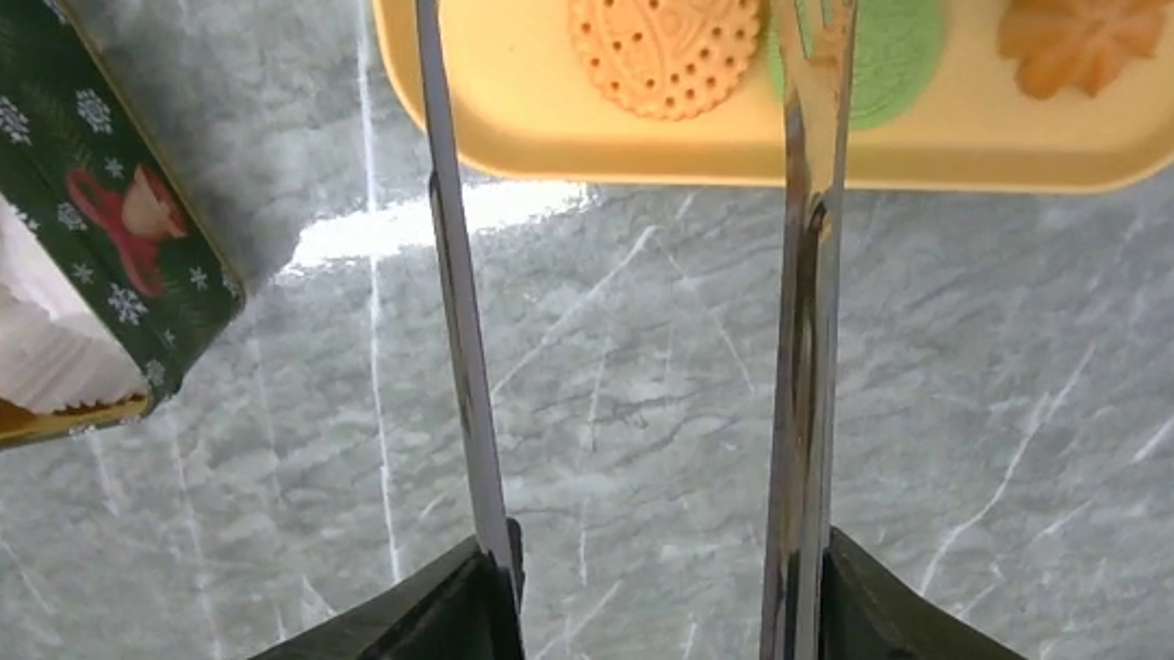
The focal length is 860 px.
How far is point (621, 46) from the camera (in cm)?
21.4
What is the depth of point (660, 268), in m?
0.266
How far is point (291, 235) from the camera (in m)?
0.260
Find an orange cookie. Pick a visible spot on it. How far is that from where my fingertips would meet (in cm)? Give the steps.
Where the fingertips would meet: pixel (659, 543), depth: about 14.9 cm
Orange cookie: pixel (665, 16), depth: about 21.0 cm
Forward = object depth - fingertip depth = 21.0 - 14.9 = 6.1 cm
Right of the fingertips: about -0.1 cm
Down from the fingertips: about -12.2 cm
Straight-line distance = sqrt(forward^2 + right^2 + down^2) = sqrt(6.1^2 + (-0.1)^2 + (-12.2)^2) = 13.6 cm
